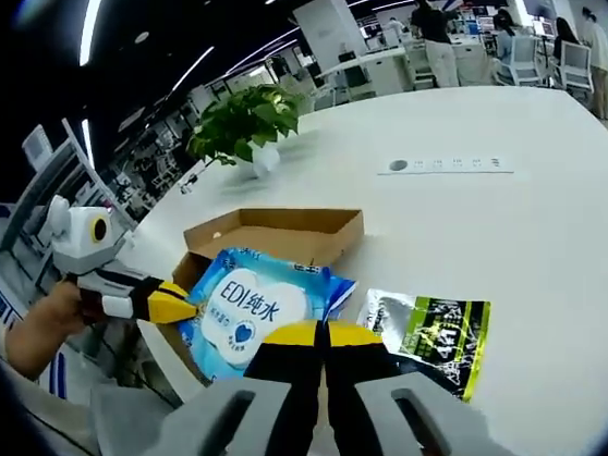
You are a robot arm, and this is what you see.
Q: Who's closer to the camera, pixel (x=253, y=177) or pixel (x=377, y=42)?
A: Pixel (x=253, y=177)
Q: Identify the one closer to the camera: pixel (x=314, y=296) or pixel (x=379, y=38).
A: Pixel (x=314, y=296)
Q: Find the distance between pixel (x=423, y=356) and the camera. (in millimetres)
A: 195 millimeters
